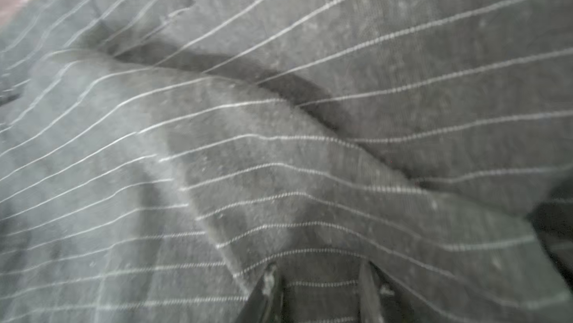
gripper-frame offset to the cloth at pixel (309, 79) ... left: 0 inches, then up: 2 inches, then forward: 1 inch
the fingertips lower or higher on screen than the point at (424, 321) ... higher
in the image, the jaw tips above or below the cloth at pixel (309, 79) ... below
